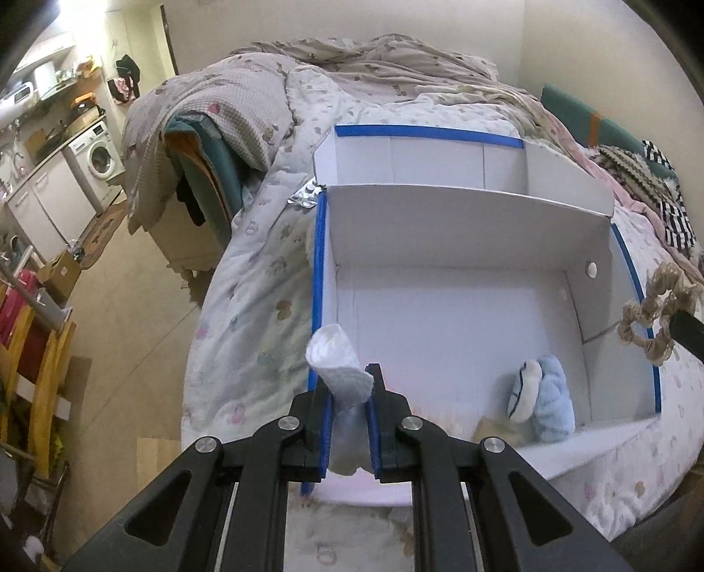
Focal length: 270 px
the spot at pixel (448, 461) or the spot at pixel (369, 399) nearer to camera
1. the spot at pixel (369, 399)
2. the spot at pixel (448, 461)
2
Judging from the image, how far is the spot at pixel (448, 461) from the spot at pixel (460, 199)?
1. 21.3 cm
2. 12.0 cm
1
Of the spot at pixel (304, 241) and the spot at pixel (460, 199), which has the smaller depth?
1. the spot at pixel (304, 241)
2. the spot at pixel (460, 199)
2
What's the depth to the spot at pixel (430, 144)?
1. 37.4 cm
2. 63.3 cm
1
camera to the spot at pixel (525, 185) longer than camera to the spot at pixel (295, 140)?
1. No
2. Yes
1
